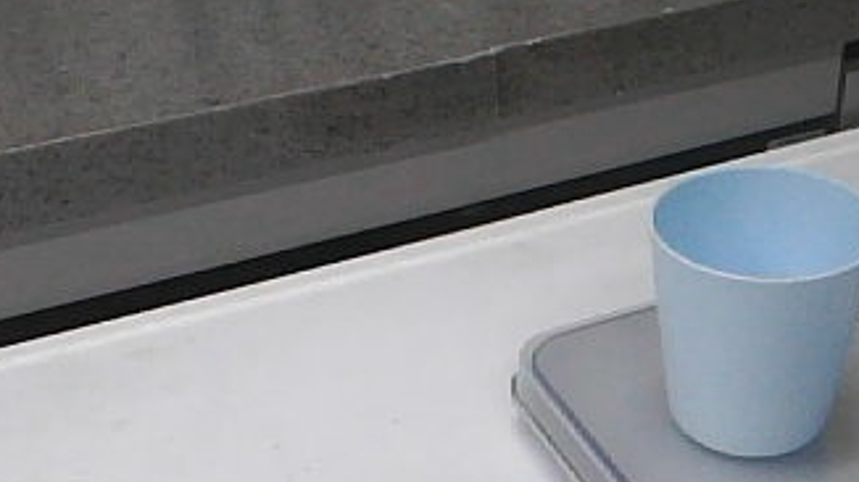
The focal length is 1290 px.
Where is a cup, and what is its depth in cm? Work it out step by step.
Position in the image: (765, 251)
Opposite edges: (766, 167), (766, 456)
Size in the image = 456 − 167 = 289 px
True size ≈ 10.2 cm
Distance = focal length × true size / size in the image = 1290 × 10.2 / 289 = 45.5 cm
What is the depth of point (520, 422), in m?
0.539
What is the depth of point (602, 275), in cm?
63.0
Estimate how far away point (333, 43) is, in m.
0.642
